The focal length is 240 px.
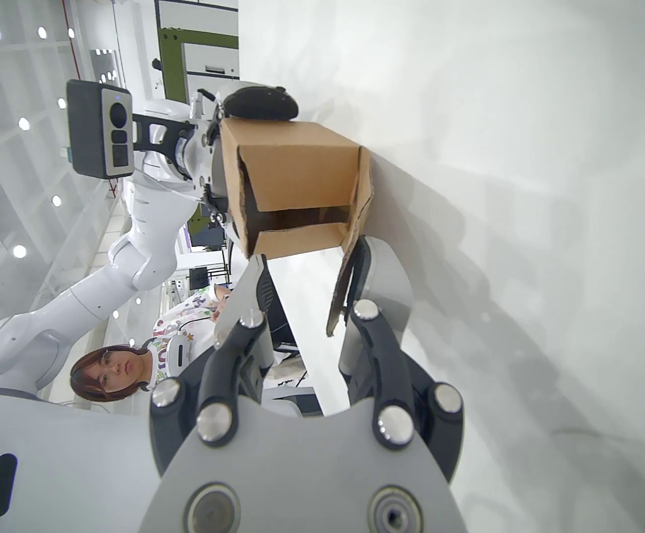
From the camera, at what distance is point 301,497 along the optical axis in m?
0.04

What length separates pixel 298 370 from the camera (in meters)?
0.88

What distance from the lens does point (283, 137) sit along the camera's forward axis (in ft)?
0.48

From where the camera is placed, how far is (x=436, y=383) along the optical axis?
67 millimetres

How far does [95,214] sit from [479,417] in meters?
7.54

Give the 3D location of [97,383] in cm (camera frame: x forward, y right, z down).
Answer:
(71.5, -70.7, 42.3)

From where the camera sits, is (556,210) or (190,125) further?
(190,125)

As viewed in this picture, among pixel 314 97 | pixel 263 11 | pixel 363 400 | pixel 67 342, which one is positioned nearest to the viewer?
pixel 363 400

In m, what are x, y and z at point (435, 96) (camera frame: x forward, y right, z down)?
(0.101, 0.052, -0.069)

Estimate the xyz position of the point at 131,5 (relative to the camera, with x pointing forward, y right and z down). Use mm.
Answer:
(4159, -3671, -4909)

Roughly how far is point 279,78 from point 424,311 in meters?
0.29

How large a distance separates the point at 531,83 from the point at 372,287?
8.5 cm

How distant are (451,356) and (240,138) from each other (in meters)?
0.16

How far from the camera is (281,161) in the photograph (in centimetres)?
13.9

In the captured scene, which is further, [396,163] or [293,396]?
[293,396]

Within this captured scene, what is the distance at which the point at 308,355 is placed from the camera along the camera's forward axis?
1.146 ft

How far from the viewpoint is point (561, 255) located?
0.224 ft

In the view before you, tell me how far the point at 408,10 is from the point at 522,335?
150mm

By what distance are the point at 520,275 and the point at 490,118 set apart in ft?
0.19

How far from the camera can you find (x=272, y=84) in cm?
29.8

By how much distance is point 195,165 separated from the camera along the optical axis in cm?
22.9

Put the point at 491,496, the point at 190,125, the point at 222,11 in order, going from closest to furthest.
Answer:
the point at 491,496 → the point at 190,125 → the point at 222,11

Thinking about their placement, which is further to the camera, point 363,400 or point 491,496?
point 491,496
